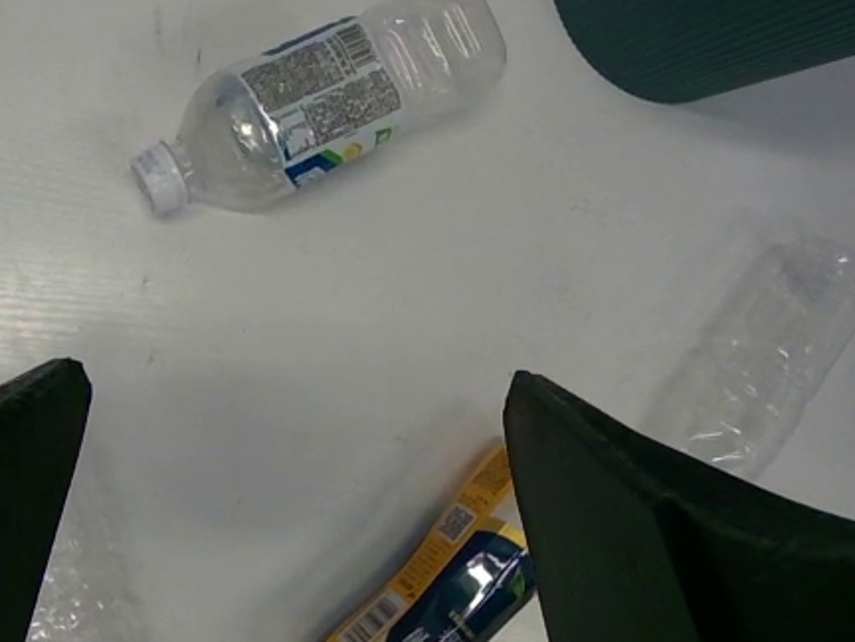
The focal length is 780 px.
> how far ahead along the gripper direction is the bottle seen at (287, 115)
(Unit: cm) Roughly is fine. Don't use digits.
twenty-one centimetres
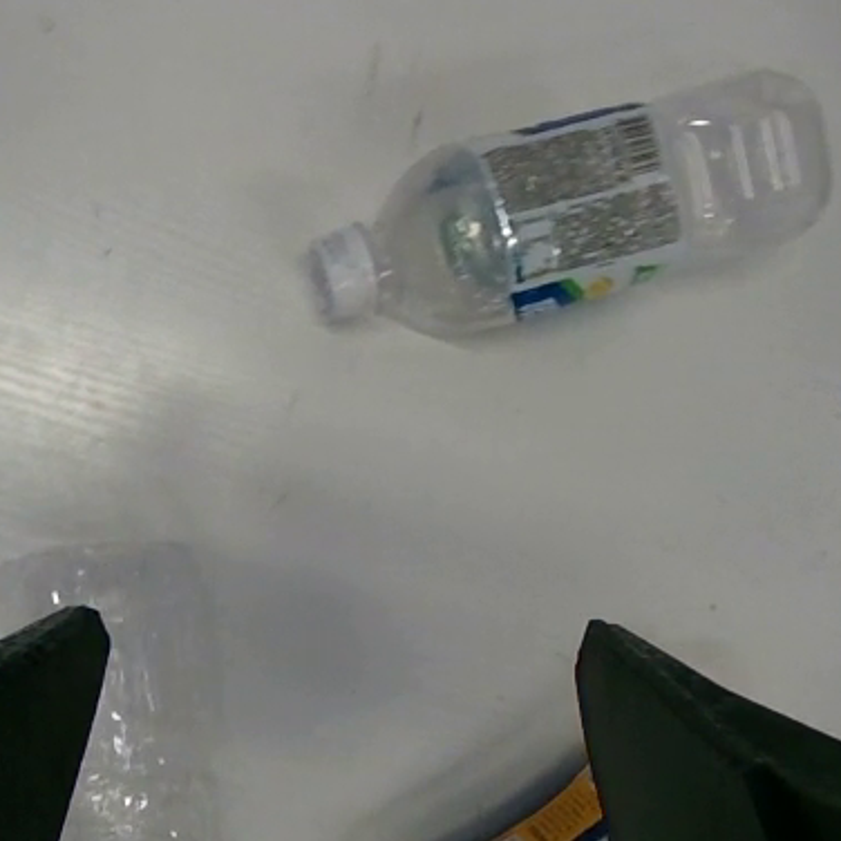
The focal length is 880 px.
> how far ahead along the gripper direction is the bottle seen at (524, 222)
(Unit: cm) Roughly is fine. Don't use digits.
nineteen centimetres
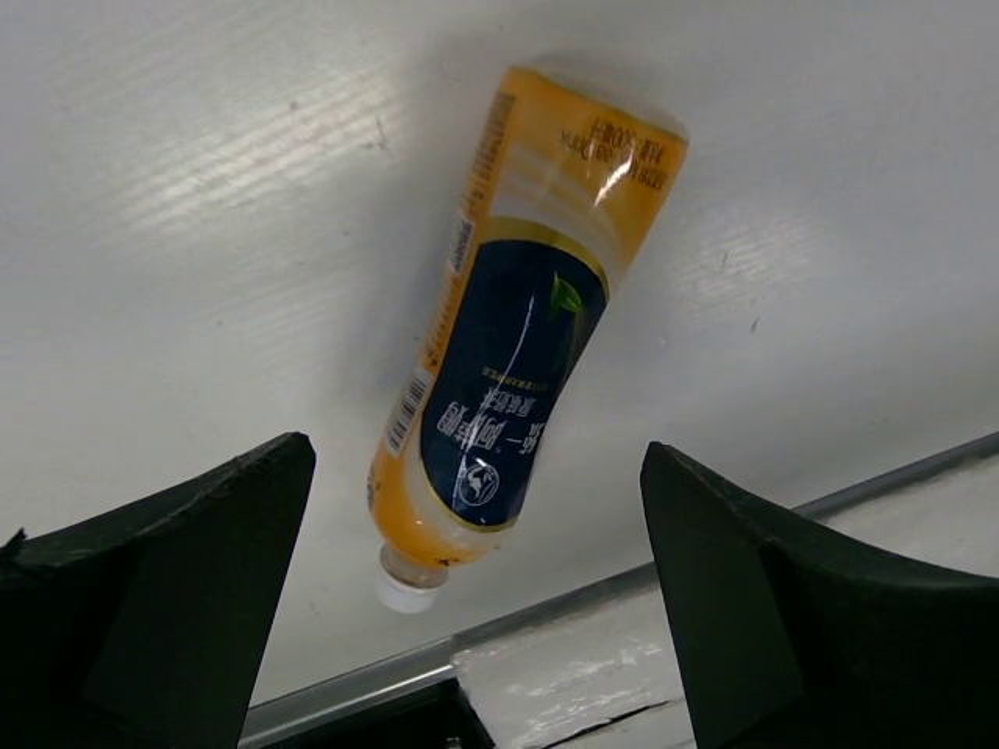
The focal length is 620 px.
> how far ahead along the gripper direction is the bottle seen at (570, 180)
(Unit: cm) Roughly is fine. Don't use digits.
seven centimetres
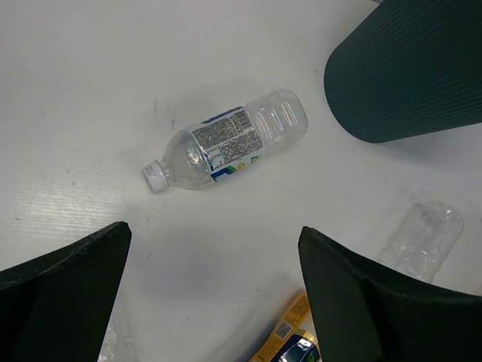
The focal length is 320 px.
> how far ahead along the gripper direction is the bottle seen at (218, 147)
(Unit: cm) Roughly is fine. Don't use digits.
sixteen centimetres
